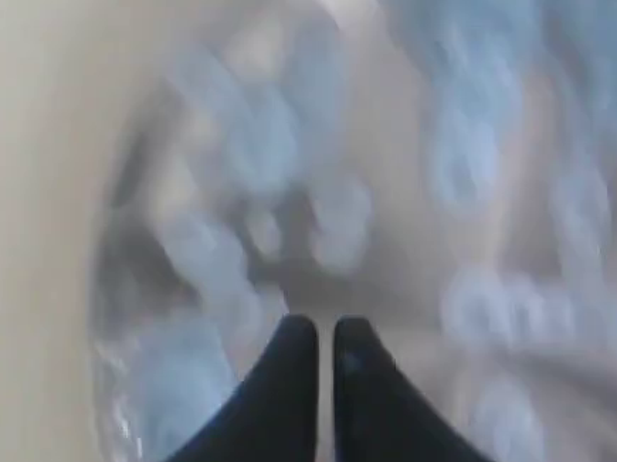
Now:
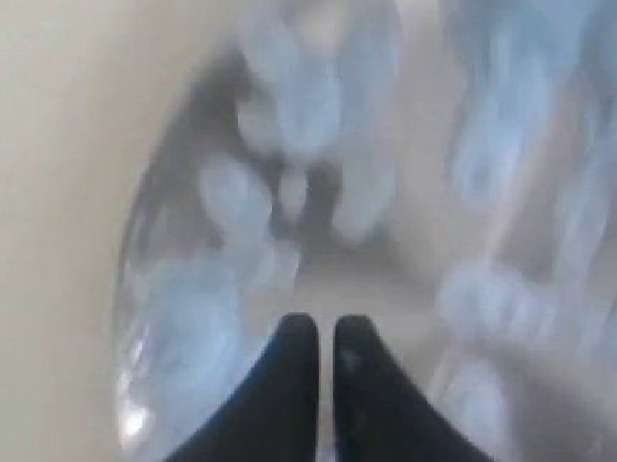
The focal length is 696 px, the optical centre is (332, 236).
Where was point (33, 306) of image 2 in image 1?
[8, 407]
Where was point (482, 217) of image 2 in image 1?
[472, 223]
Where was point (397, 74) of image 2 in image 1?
[350, 87]
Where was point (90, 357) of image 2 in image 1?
[78, 450]
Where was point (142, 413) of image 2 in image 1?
out of view
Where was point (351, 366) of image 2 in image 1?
on the gripper
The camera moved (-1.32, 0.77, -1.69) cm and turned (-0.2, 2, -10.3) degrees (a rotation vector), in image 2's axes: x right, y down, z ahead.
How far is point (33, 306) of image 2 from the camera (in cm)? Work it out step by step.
In image 1: (8, 407)
Lens distortion: small
With the camera's turn undone = (8, 407) rotated by (0.2, -2, 10.3) degrees = (-47, 344)
Parallax in x = -47 - 33 = -80 px
Pixels from centre = -47 - 332 = -379 px
Depth = (focal length * move right - pixels from centre * move ahead) / parallax = (696 * (-1.32) - (-379) * (-1.69)) / (-80) = (-918.72 - 640.51) / (-80) = -1559.23 / (-80) = 19.5 cm
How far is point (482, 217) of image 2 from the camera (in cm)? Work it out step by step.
In image 1: (472, 223)
Lens distortion: small
With the camera's turn undone = (472, 223) rotated by (0.2, -2, 10.3) degrees = (447, 244)
Parallax in x = 447 - 482 = -35 px
Pixels from centre = 447 - 332 = 115 px
Depth = (focal length * move right - pixels from centre * move ahead) / parallax = (696 * (-1.32) - 115 * (-1.69)) / (-35) = (-918.72 - (-194.35)) / (-35) = -724.37 / (-35) = 20.7 cm
